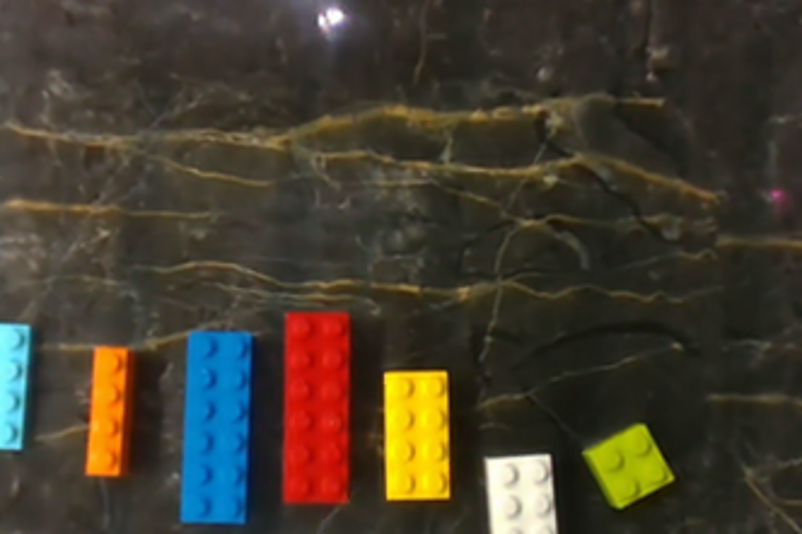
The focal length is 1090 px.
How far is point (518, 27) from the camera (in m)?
0.29
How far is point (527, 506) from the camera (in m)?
0.27
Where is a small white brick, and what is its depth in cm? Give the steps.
Location: (520, 482)
Edge pixels: (488, 507), (553, 503)
Size in pixels = sqrt((553 - 488)^2 + (507 - 503)^2) = 65 px
Real size: about 1.6 cm
Depth = focal length * real size / size in pixels = 1090 * 1.6 / 65 = 26.8 cm
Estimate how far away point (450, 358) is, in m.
0.28
